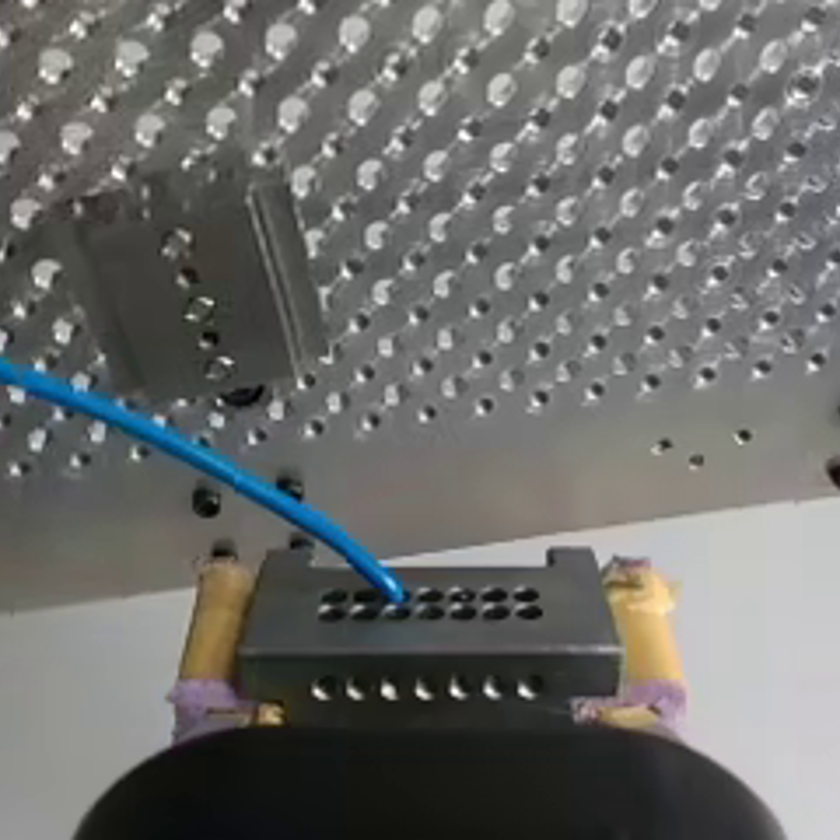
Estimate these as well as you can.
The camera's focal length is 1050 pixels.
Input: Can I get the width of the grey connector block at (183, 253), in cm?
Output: 4.3 centimeters
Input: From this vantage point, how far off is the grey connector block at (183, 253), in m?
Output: 0.197 meters
